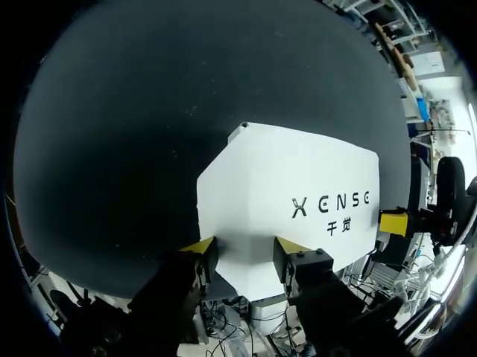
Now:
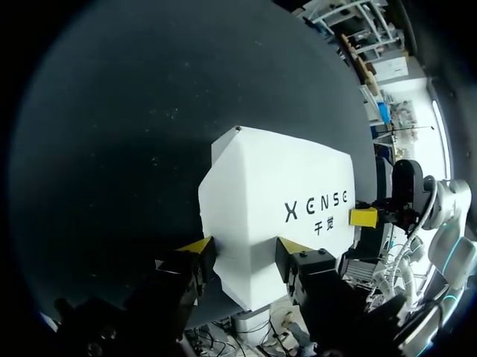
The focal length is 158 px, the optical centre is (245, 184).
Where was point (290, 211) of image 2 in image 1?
[298, 207]
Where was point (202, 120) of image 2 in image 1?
[218, 115]
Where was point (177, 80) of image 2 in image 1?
[194, 80]
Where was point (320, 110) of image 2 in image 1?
[347, 103]
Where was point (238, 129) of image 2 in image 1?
[245, 125]
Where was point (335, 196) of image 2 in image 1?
[355, 196]
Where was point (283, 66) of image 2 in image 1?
[306, 58]
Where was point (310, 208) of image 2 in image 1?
[323, 206]
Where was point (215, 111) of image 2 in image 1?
[230, 107]
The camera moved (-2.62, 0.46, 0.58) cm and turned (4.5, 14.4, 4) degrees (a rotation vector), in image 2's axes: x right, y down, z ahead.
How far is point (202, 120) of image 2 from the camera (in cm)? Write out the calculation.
In image 1: (218, 115)
Lens distortion: too large to triangulate
Depth by eye ≈ 12.4 cm
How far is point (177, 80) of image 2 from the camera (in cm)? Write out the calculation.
In image 1: (194, 80)
Lens distortion: too large to triangulate
Depth by eye ≈ 11.0 cm
